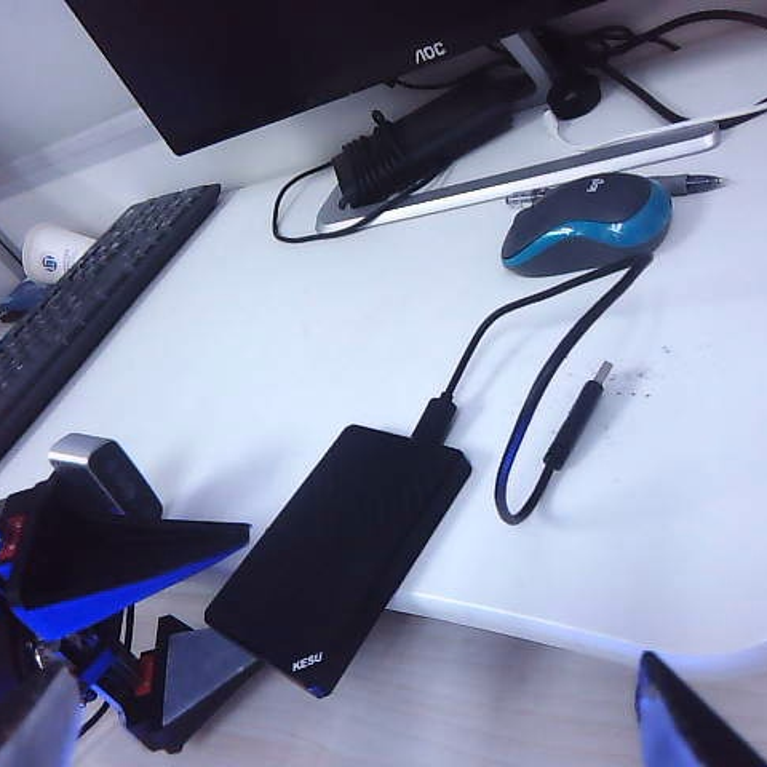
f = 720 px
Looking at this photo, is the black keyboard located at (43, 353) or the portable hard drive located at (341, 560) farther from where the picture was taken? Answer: The black keyboard.
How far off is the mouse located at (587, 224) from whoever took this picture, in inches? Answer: Around 15.1 in.
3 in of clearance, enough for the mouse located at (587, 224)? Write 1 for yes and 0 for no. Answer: 1
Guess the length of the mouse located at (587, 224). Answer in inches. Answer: Around 3.7 in.
